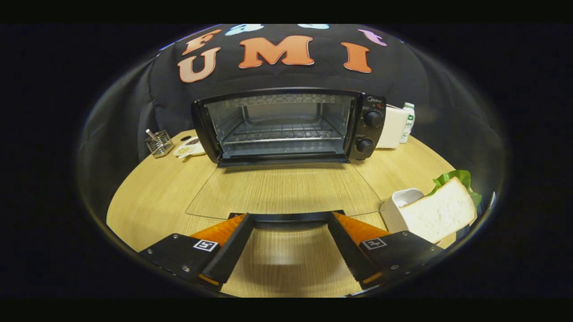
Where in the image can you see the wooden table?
[147, 197]

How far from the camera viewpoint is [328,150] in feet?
1.082

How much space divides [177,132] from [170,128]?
0.092 metres

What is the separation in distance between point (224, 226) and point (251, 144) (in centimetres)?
26.2

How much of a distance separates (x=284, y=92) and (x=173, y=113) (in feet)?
3.298

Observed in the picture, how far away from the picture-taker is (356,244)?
0.081 meters

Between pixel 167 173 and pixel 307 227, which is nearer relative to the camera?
pixel 307 227

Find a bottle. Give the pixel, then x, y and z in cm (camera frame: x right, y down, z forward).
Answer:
(409,122), at (41.3, -17.6, 35.6)

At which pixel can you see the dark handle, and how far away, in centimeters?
(289, 218), 17.6 centimeters

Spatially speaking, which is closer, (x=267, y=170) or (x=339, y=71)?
(x=267, y=170)

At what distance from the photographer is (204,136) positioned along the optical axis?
0.258 m

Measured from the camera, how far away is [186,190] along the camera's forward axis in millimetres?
263

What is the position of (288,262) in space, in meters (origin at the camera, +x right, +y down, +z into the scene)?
(-0.003, 0.139, 0.147)

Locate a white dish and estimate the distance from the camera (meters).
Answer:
[190,146], 0.434 meters

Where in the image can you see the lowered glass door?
(286, 190)

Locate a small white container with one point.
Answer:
(398,205)

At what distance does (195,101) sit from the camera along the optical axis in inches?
7.81

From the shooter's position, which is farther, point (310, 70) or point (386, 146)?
point (310, 70)

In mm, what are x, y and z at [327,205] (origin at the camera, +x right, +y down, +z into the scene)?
(62, 74, 234)

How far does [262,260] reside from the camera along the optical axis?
0.148 m

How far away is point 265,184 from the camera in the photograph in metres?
0.284

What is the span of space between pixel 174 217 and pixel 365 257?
30.1 centimetres

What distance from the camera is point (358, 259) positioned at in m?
0.068
